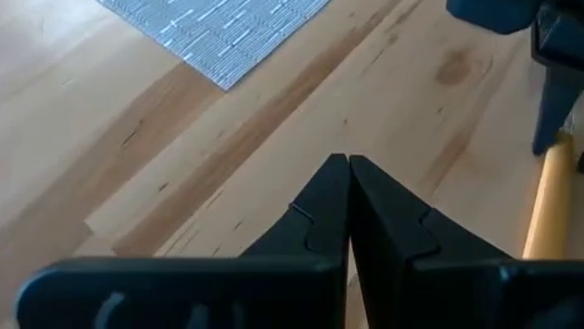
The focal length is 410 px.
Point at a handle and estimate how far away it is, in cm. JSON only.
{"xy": [549, 196], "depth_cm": 23.0}
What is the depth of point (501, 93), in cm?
27.3
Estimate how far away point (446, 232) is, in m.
0.066
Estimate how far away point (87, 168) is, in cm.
24.0
